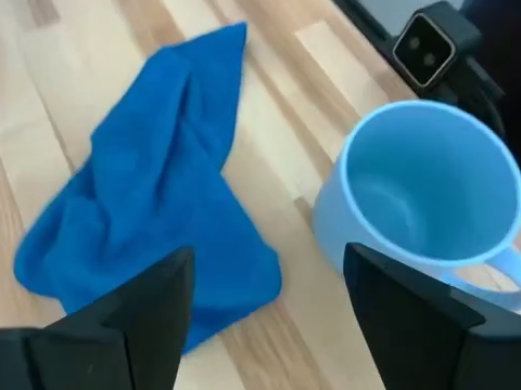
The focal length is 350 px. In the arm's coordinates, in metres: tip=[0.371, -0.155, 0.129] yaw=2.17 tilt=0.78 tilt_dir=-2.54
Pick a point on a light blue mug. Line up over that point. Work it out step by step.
Light blue mug: at (421, 198)
Where the gripper would land: (253, 310)
Offset right in the picture ≈ 0.113 m
Offset up in the picture ≈ 0.070 m
Picture right, in the arm's axes = (cos(yaw), sin(yaw)) = (cos(2.17), sin(2.17)) = (-0.564, 0.826)
Picture up, in the arm's axes = (-sin(yaw), cos(yaw)) = (-0.826, -0.564)
Move = offset right * picture right + offset up * picture up = 0.113 * (-0.564, 0.826) + 0.070 * (-0.826, -0.564) = (-0.122, 0.054) m
Target = tip + move = (0.371, -0.155) + (-0.122, 0.054) = (0.249, -0.101) m
Distance to move = sqrt((-0.122)^2 + 0.054^2) = 0.133 m
Lined up before moving (within 0.02 m)? 0.133 >= 0.02, so no
